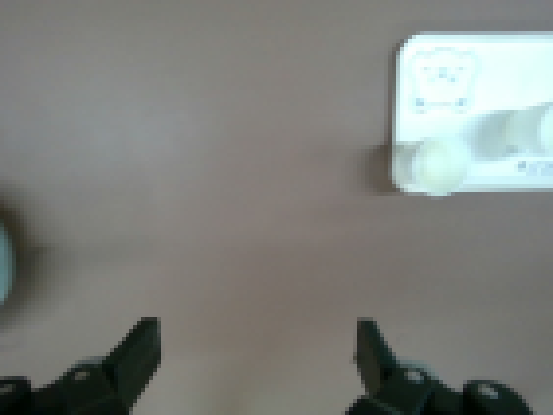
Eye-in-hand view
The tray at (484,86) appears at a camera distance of 485 mm.
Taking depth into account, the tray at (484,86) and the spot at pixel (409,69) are 116 mm apart.
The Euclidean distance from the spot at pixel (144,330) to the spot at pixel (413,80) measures 483 mm.
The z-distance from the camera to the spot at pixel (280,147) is 492 mm.
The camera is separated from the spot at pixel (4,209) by 491 mm.
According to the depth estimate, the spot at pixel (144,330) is 135 mm from the camera.
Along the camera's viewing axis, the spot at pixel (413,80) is 477 mm out.
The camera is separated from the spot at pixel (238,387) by 577 mm.
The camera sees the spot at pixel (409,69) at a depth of 473 mm.
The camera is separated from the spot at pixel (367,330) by 136 mm.
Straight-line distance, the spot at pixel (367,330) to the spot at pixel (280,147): 385 mm.
